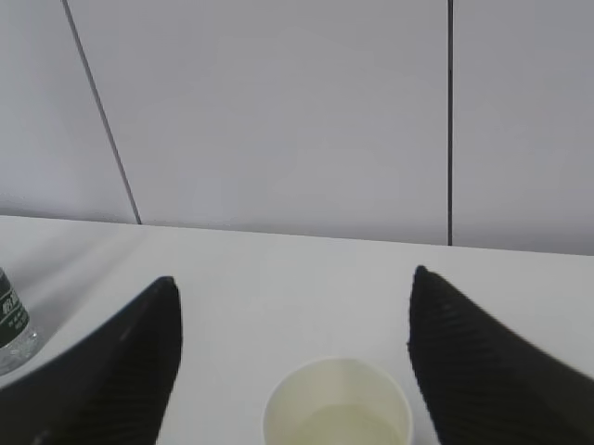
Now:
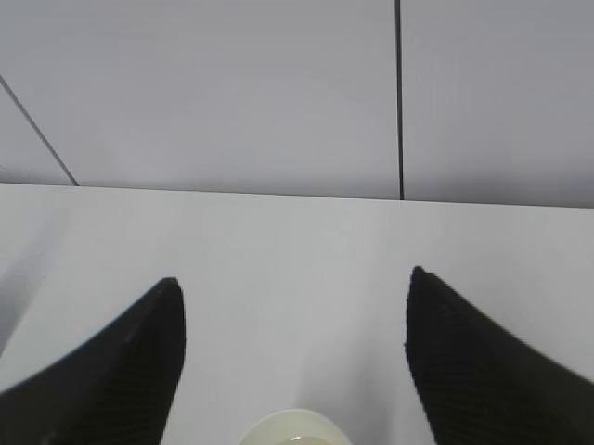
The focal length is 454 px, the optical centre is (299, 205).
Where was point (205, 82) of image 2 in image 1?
[275, 120]
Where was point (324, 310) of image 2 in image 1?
[368, 328]
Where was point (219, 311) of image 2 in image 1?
[260, 324]
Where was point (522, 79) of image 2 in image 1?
[565, 119]
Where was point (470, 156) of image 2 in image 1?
[518, 200]
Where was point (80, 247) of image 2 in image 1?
[135, 268]
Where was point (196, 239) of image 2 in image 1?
[245, 267]
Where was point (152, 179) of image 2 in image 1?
[210, 220]
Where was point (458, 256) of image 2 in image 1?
[510, 290]
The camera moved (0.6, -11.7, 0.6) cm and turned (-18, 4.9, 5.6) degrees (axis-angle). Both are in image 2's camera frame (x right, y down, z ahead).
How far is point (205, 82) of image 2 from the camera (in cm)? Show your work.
In image 1: (275, 120)
Lens distortion: small
Corrected for the turn = (275, 120) rotated by (18, -4.9, -5.6) degrees = (213, -39)
Shift in y = -39 - 82 = -121 px
Pixels from centre = -39 - 205 = -244 px
Depth = (focal length * move down - pixels from centre * move ahead) / shift = (454 * (-11.7) - (-244) * 0.6) / (-121) = (-5311.8 - (-146.4)) / (-121) = -5165.4 / (-121) = 42.7 cm
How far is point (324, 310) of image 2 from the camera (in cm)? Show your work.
In image 1: (368, 328)
Lens distortion: small
Corrected for the turn = (368, 328) rotated by (18, -4.9, -5.6) degrees = (331, 177)
Shift in y = 177 - 310 = -133 px
Pixels from centre = 177 - 205 = -28 px
Depth = (focal length * move down - pixels from centre * move ahead) / shift = (454 * (-11.7) - (-28) * 0.6) / (-133) = (-5311.8 - (-16.8)) / (-133) = -5295 / (-133) = 39.8 cm
